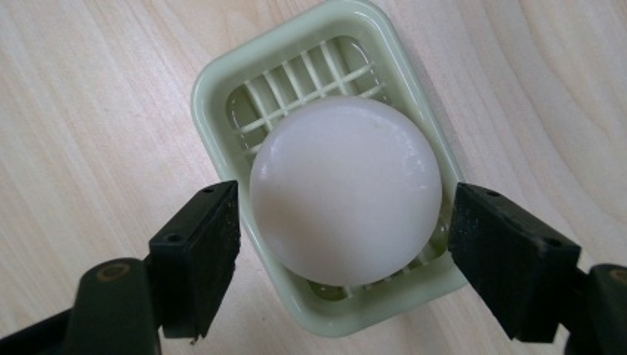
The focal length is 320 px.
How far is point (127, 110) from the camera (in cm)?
15.9
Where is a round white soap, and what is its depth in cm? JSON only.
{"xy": [345, 200], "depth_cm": 10.2}
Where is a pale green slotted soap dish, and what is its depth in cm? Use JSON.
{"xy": [222, 82], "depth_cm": 12.2}
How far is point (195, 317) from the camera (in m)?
0.07
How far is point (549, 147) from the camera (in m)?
0.15
